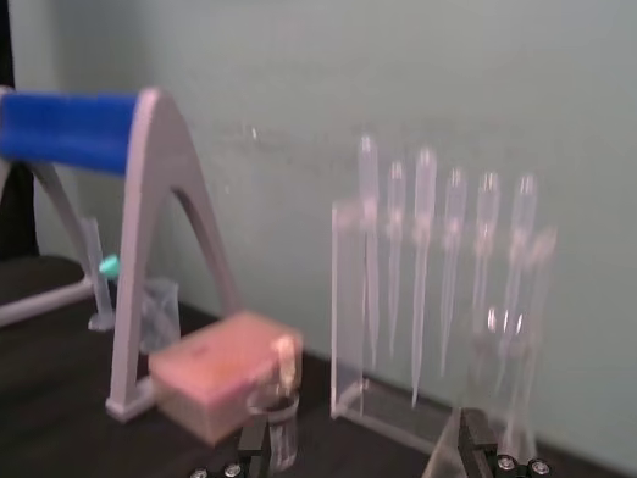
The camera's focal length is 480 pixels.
So how far away from us is the spot at pixel [507, 370] in this picture?
It's about 26.4 centimetres away.

Between the spot at pixel [331, 411] and the spot at pixel [181, 90], which is at greater depth?
The spot at pixel [181, 90] sits farther back.

I'd like the distance from the camera to the spot at pixel [66, 268].
77.3 centimetres, roughly.

Are the camera and the spot at pixel [491, 57] separated by more than 80 centimetres?
no

what depth is the spot at pixel [372, 428] at
Its depth is about 40.3 centimetres.

I'd like the distance from the camera to the spot at pixel [62, 395].
Maybe 45.8 centimetres.

How far apart are the spot at pixel [62, 395] and the spot at pixel [331, 411] in real space, point to point?
Best guess: 25.8 centimetres.

